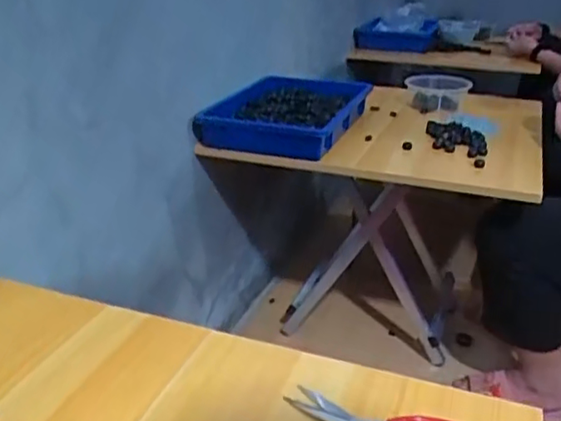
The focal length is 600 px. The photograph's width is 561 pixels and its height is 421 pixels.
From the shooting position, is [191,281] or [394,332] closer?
[191,281]

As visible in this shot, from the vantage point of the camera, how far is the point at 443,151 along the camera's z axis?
3.551 ft

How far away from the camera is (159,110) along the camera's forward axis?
3.298ft

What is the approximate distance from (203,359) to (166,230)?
0.569 metres

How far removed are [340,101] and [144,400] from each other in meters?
0.884

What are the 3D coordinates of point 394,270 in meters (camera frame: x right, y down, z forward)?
(0.256, 0.136, 1.351)

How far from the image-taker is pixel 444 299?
1632mm

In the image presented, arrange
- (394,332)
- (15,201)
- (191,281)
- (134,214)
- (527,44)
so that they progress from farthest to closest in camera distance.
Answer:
(527,44) → (394,332) → (191,281) → (134,214) → (15,201)

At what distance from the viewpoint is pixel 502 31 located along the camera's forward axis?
215.4 centimetres

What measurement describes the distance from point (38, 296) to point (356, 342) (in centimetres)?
92.0

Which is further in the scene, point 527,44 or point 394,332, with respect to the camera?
point 527,44

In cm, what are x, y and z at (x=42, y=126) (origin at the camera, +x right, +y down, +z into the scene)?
(-30.4, -10.8, 76.6)

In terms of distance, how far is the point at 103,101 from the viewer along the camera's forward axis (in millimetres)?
850

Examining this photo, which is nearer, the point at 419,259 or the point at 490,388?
the point at 490,388

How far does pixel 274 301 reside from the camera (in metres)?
1.520

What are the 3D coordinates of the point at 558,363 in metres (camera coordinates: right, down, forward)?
(0.524, 0.288, 1.131)

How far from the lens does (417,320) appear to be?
1376 millimetres

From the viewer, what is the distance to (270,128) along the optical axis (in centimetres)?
100.8

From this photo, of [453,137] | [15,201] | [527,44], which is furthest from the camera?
[527,44]

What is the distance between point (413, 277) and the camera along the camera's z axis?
154.6 cm

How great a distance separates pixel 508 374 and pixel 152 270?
2.430 ft

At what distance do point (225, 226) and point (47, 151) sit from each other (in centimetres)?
61.1

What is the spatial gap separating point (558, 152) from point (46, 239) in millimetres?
849
